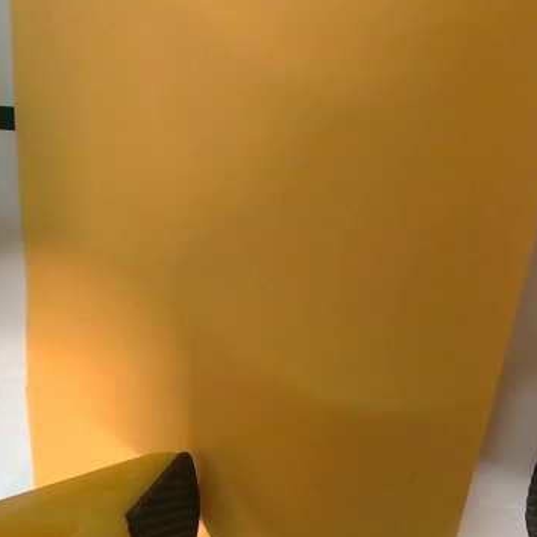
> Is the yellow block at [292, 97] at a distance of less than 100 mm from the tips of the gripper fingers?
yep
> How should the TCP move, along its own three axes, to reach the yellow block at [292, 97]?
left 11 mm; up 56 mm; forward 15 mm
